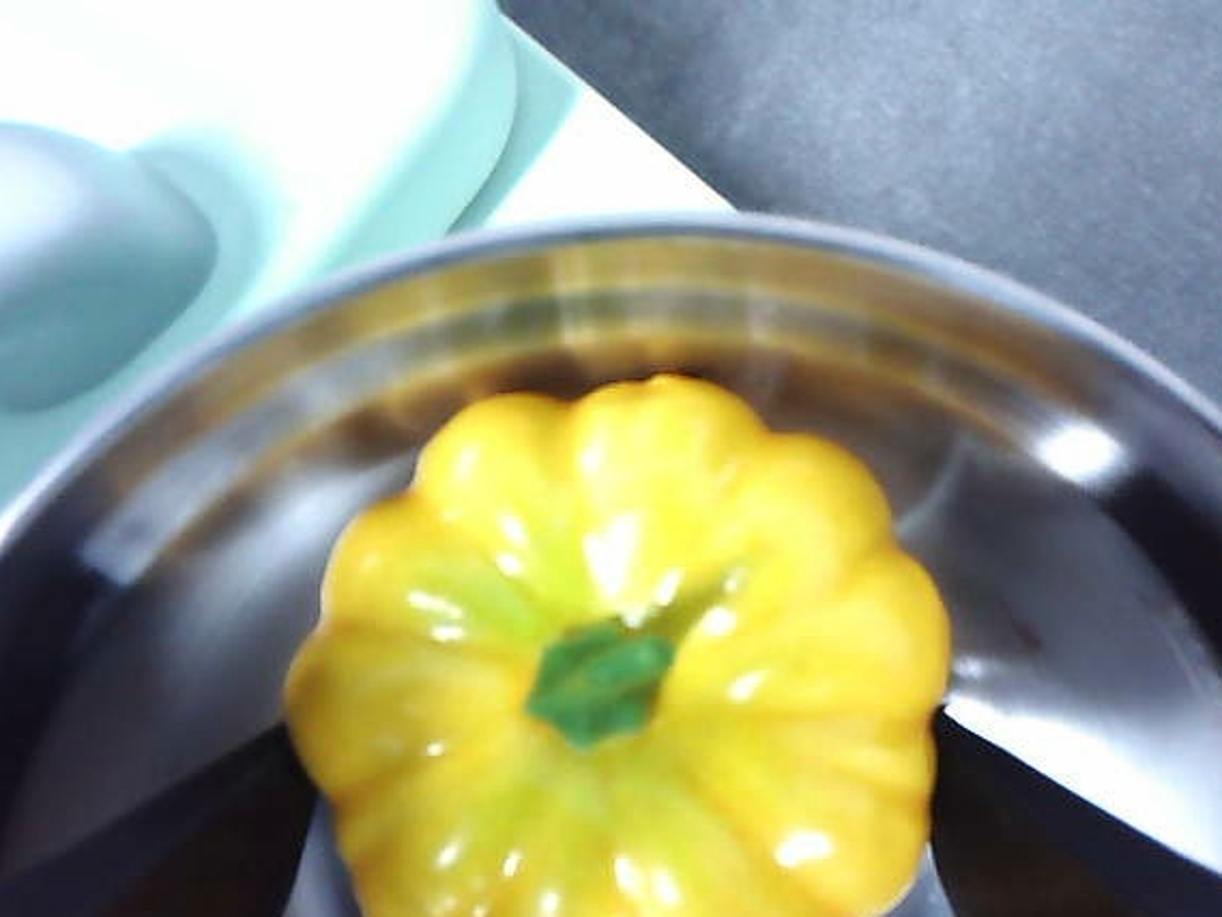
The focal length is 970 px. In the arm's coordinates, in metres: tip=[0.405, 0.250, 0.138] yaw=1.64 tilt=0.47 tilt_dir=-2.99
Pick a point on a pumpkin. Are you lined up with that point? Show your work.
Pumpkin: at (621, 696)
Spot straight below the gripper: (623, 744)
Offset right in the image ≈ 0.001 m
Offset up in the image ≈ 0.008 m
Image right, in the arm's axes = (cos(yaw), sin(yaw)) = (cos(1.64), sin(1.64)) = (-0.069, 0.998)
Image up, in the arm's axes = (-sin(yaw), cos(yaw)) = (-0.998, -0.069)
Move = offset right * image right + offset up * image up = 0.001 * (-0.069, 0.998) + 0.008 * (-0.998, -0.069) = (-0.008, 0.000) m
Target = tip + move = (0.405, 0.250) + (-0.008, 0.000) = (0.397, 0.250) m
Length of the move = sqrt((-0.008)^2 + 0.000^2) = 0.008 m
Lined up (within 0.02 m)? 0.008 < 0.02, so yes
